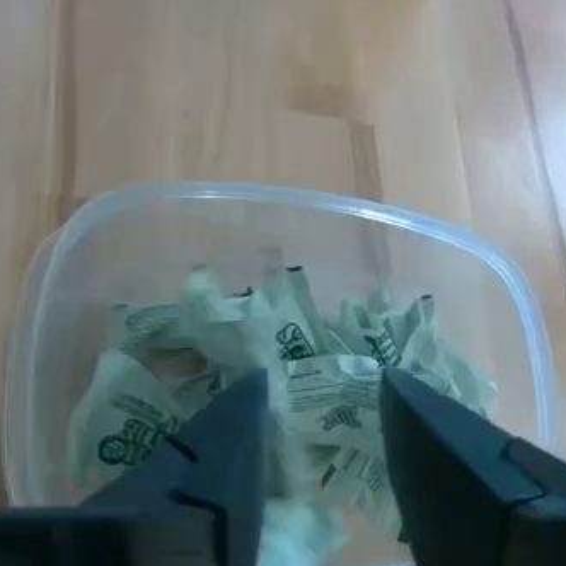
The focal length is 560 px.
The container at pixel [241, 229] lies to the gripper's left.
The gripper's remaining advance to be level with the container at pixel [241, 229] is 3.7 inches.
